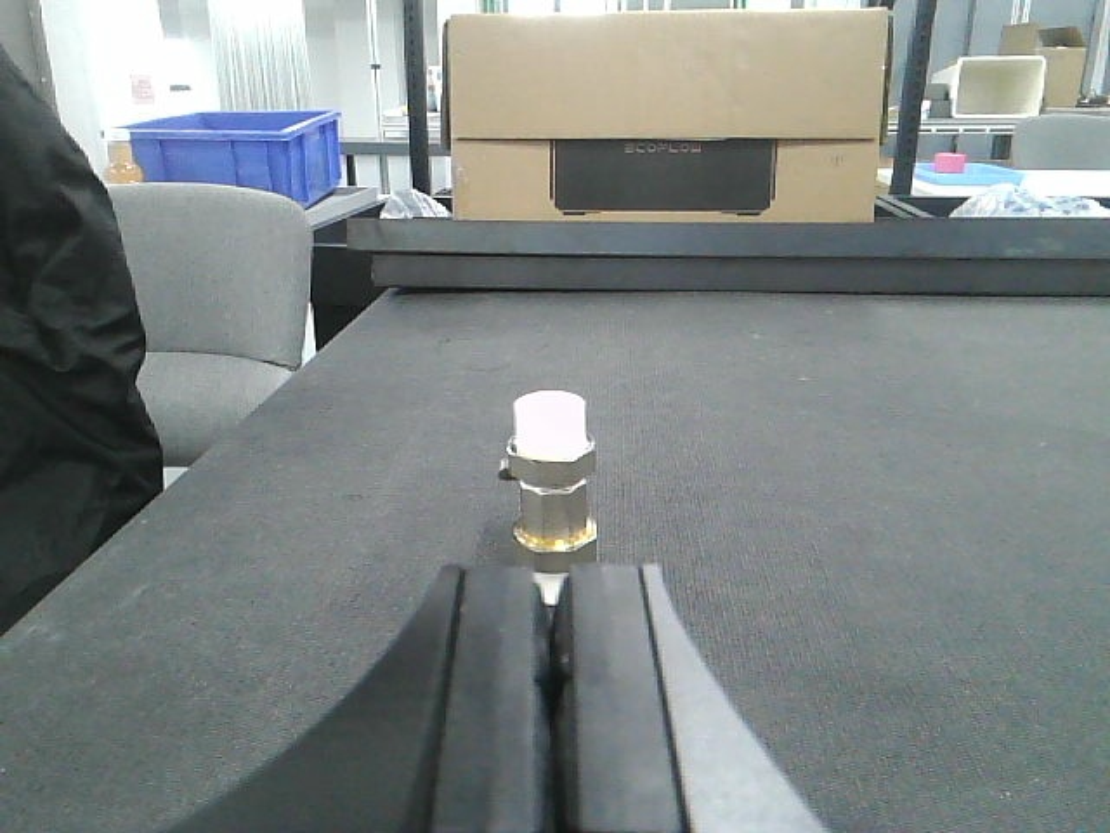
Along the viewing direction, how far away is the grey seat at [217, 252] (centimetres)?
Somewhere near 113.4 centimetres.
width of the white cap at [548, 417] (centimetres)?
3.2 centimetres
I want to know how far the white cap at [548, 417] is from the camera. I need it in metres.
It's about 0.383 metres away.
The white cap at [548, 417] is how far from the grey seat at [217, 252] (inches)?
My estimate is 34.8 inches.
